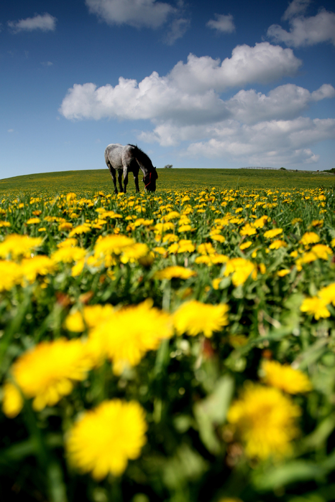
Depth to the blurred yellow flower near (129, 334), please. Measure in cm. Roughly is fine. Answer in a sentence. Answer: Measured from the camera, the blurred yellow flower near (129, 334) is 17 cm away.
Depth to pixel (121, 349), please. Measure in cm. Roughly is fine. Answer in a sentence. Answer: Measured from the camera, pixel (121, 349) is 17 cm away.
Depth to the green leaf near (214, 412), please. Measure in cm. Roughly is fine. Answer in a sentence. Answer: Measured from the camera, the green leaf near (214, 412) is 16 cm away.
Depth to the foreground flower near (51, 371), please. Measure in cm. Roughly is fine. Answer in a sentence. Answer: Measured from the camera, the foreground flower near (51, 371) is 16 cm away.
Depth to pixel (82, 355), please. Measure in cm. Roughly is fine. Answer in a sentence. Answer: Measured from the camera, pixel (82, 355) is 16 cm away.
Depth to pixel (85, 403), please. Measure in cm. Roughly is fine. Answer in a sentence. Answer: Measured from the camera, pixel (85, 403) is 19 cm away.
